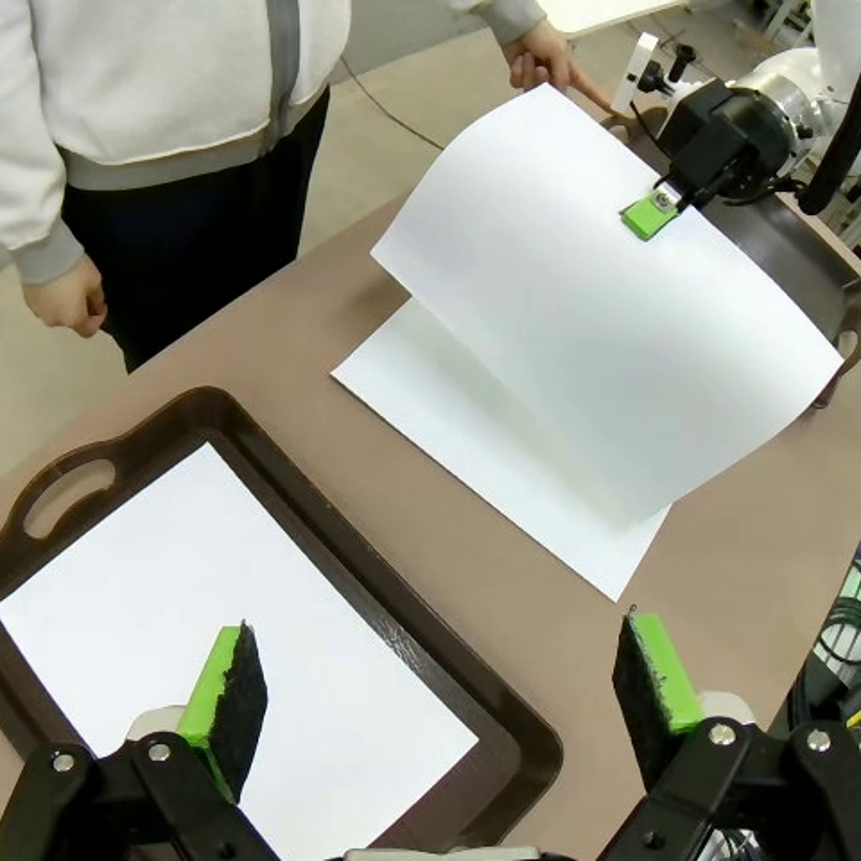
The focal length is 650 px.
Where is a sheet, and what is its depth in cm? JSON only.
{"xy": [409, 372], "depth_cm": 54.4}
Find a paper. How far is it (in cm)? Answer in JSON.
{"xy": [657, 357], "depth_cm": 42.2}
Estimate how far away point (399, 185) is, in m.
1.880
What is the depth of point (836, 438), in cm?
62.2
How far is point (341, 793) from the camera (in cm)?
39.4
